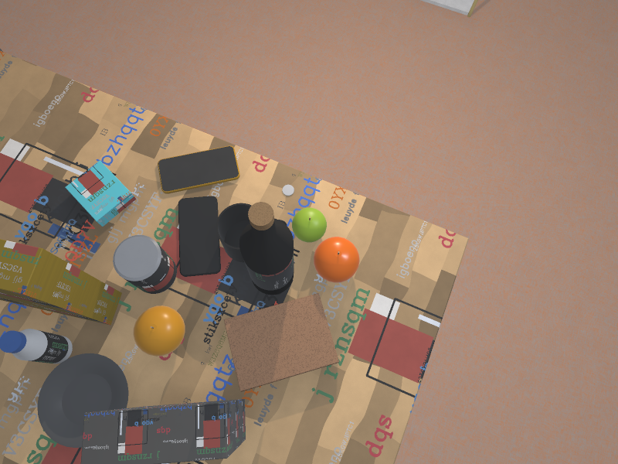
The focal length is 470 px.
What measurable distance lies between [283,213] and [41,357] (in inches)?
17.73

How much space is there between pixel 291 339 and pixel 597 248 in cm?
144.0

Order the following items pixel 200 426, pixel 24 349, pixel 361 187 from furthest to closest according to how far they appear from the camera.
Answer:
pixel 361 187 > pixel 24 349 > pixel 200 426

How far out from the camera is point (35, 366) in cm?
77.8

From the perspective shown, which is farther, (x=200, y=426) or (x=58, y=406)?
(x=58, y=406)

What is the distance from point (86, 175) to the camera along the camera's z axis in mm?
856

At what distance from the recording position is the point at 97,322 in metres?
0.799

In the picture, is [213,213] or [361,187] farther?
[361,187]

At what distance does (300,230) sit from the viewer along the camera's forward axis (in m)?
0.815

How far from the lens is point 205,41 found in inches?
77.19

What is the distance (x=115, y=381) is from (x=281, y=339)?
10.87 inches

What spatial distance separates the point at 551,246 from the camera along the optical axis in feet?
5.641

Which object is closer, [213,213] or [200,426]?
[200,426]

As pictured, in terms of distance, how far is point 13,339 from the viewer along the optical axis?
0.655 metres

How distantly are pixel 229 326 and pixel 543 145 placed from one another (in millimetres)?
1580

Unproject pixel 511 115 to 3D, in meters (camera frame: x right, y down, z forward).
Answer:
(0.808, -0.465, 1.890)

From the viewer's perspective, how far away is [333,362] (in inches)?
30.20

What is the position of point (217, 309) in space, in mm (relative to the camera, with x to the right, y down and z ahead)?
(-158, 134, 816)

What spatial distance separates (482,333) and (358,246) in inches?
37.76

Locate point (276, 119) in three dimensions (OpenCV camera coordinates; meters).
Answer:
(-0.129, -0.441, 1.853)

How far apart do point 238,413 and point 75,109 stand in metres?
0.668

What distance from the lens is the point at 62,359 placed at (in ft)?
2.535

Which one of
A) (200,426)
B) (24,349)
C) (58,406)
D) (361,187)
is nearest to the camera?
(200,426)
